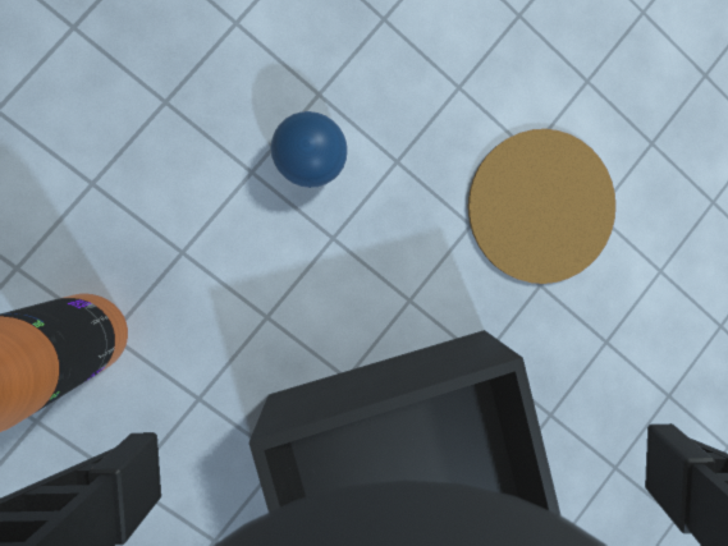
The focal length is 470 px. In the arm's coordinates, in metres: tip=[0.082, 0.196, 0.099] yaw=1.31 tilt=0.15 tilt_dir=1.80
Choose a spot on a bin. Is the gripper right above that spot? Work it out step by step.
Bin: at (410, 437)
Where the gripper would land: (363, 315)
Offset right in the picture ≈ 0.026 m
Offset up in the picture ≈ -0.074 m
Picture right, in the arm's axes = (cos(yaw), sin(yaw)) = (cos(1.31), sin(1.31)) = (0.258, 0.966)
Picture up, in the arm's axes = (-sin(yaw), cos(yaw)) = (-0.966, 0.258)
Move = offset right · picture right + offset up · picture up = 0.026 · (0.258, 0.966) + (-0.074) · (-0.966, 0.258) = (0.078, 0.006) m
Goal = tip + move = (0.082, 0.196) + (0.078, 0.006) = (0.160, 0.202) m
Distance to move = √(0.078² + 0.006²) = 0.078 m
Lined up (within 0.02 m)? 0.078 ≥ 0.02, so no
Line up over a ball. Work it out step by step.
Ball: at (308, 148)
Where the gripper would land: (363, 315)
Offset right in the picture ≈ -0.028 m
Offset up in the picture ≈ 0.091 m
Picture right, in the arm's axes = (cos(yaw), sin(yaw)) = (cos(1.31), sin(1.31)) = (0.258, 0.966)
Picture up, in the arm's axes = (-sin(yaw), cos(yaw)) = (-0.966, 0.258)
Move = offset right · picture right + offset up · picture up = -0.028 · (0.258, 0.966) + 0.091 · (-0.966, 0.258) = (-0.095, -0.004) m
Goal = tip + move = (0.082, 0.196) + (-0.095, -0.004) = (-0.013, 0.192) m
Distance to move = √((-0.095)² + (-0.004)²) = 0.095 m
Lined up before moving (within 0.02 m)? 0.095 ≥ 0.02, so no
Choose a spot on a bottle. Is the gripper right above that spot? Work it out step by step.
Bottle: at (55, 351)
Where the gripper would land: (363, 315)
Offset right in the picture ≈ -0.130 m
Offset up in the picture ≈ 0.003 m
Picture right, in the arm's axes = (cos(yaw), sin(yaw)) = (cos(1.31), sin(1.31)) = (0.258, 0.966)
Picture up, in the arm's axes = (-sin(yaw), cos(yaw)) = (-0.966, 0.258)
Move = offset right · picture right + offset up · picture up = -0.130 · (0.258, 0.966) + 0.003 · (-0.966, 0.258) = (-0.036, -0.125) m
Goal = tip + move = (0.082, 0.196) + (-0.036, -0.125) = (0.046, 0.071) m
Distance to move = √((-0.036)² + (-0.125)²) = 0.130 m
Lined up (within 0.02 m)? 0.130 ≥ 0.02, so no
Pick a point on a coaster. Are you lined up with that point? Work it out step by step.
Coaster: at (541, 206)
Where the gripper would land: (363, 315)
Offset right in the picture ≈ 0.109 m
Offset up in the picture ≈ 0.064 m
Picture right, in the arm's axes = (cos(yaw), sin(yaw)) = (cos(1.31), sin(1.31)) = (0.258, 0.966)
Picture up, in the arm's axes = (-sin(yaw), cos(yaw)) = (-0.966, 0.258)
Move = offset right · picture right + offset up · picture up = 0.109 · (0.258, 0.966) + 0.064 · (-0.966, 0.258) = (-0.034, 0.122) m
Goal = tip + move = (0.082, 0.196) + (-0.034, 0.122) = (0.048, 0.318) m
Distance to move = √((-0.034)² + 0.122²) = 0.127 m
Lined up (within 0.02 m)? 0.127 ≥ 0.02, so no
